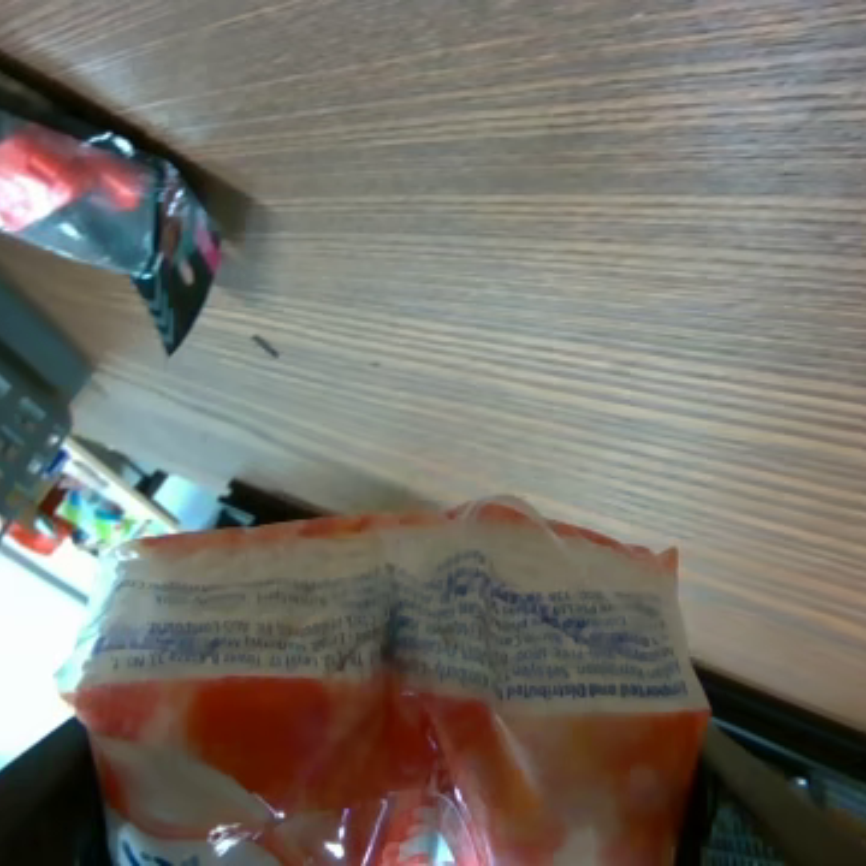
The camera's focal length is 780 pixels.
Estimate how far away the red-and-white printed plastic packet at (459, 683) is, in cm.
7.2
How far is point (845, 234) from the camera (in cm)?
12.7
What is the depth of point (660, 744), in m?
0.071
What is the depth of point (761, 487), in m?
0.202
